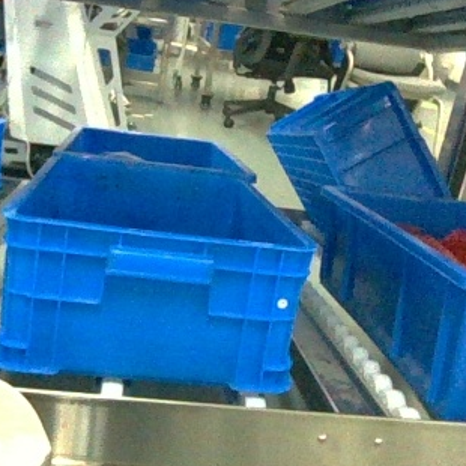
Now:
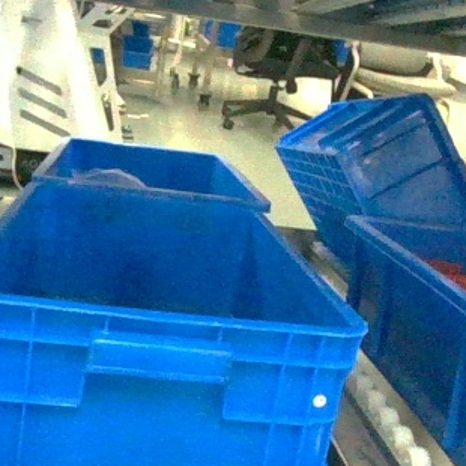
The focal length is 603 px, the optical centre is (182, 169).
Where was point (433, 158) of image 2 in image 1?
[398, 137]
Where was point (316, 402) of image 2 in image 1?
[279, 304]
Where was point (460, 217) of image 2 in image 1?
[422, 187]
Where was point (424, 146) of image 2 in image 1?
[390, 126]
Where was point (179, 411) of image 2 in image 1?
[175, 308]
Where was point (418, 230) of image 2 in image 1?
[384, 198]
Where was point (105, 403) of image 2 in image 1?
[120, 301]
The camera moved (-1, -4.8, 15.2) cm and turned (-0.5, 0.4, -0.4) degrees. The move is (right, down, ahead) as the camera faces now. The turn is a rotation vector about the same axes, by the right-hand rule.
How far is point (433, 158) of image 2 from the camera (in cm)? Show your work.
In image 1: (398, 137)
Lens distortion: small
Corrected for the turn = (398, 137) rotated by (0.5, -0.4, 0.4) degrees = (394, 133)
Shift in x = 394 - 433 = -39 px
Pixels from centre = 394 - 182 = 212 px
Depth = (focal length · move right - pixels from centre · move ahead) / shift = (603 · (-1) - 212 · 15.2) / (-39) = (-603 - 3222.4) / (-39) = -3825.4 / (-39) = 98.1 cm
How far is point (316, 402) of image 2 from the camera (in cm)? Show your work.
In image 1: (279, 304)
Lens distortion: small
Corrected for the turn = (279, 304) rotated by (0.5, -0.4, 0.4) degrees = (274, 299)
Shift in y = 299 - 402 = -103 px
Pixels from centre = 299 - 169 = 130 px
Depth = (focal length · move down - pixels from centre · move ahead) / shift = (603 · (-4.8) - 130 · 15.2) / (-103) = (-2894.4 - 1976) / (-103) = -4870.4 / (-103) = 47.3 cm
